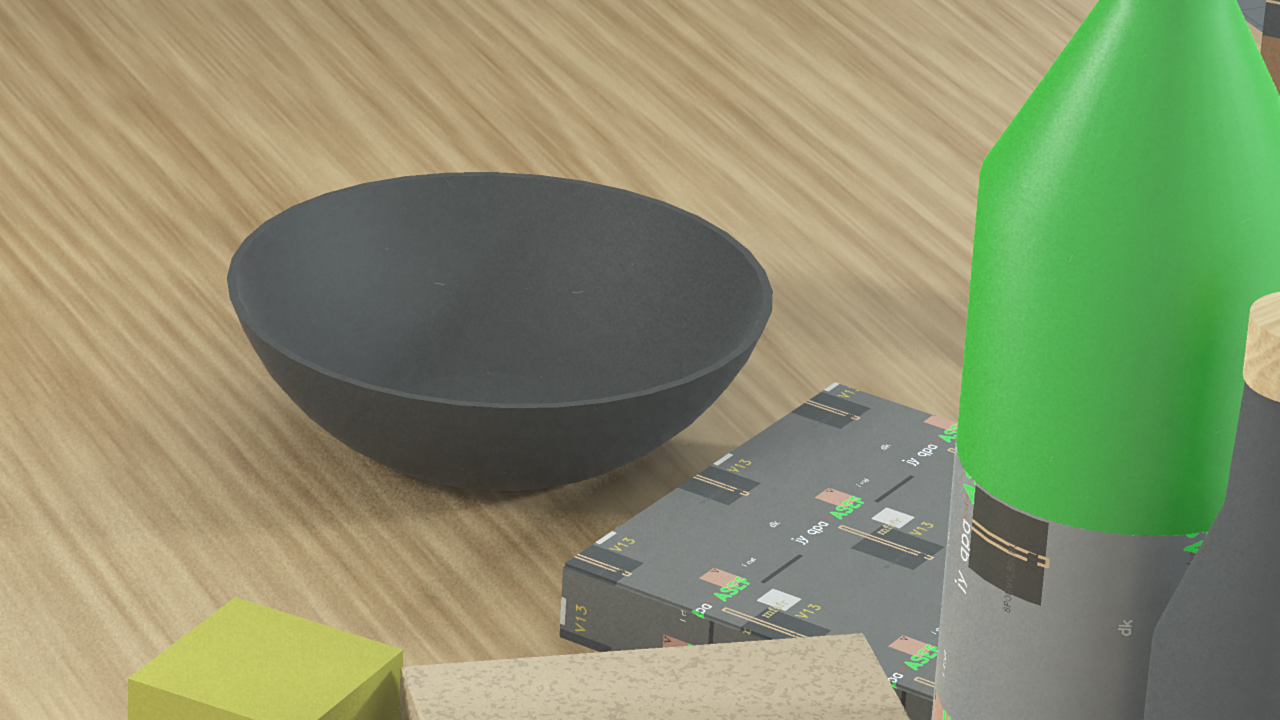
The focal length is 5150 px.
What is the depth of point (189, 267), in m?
1.783
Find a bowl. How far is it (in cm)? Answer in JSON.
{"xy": [498, 322], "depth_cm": 172.7}
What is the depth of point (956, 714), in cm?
136.1
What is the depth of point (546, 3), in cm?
201.4
